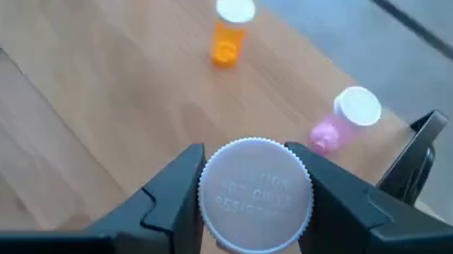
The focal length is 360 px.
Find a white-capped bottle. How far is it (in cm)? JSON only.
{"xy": [255, 196], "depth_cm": 7.8}
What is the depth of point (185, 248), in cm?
6.8
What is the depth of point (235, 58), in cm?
28.3
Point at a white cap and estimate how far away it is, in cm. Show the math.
Position in the image: (226, 194)
Edges: (237, 139), (275, 253)
Span in pixels = sqrt((275 - 237)**2 + (253 - 139)**2) = 120 px
Real span ~ 2.6 cm
Distance from the camera = focal length * real span / span in pixels = 360 * 2.6 / 120 = 7.8 cm
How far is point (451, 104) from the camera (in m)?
1.496
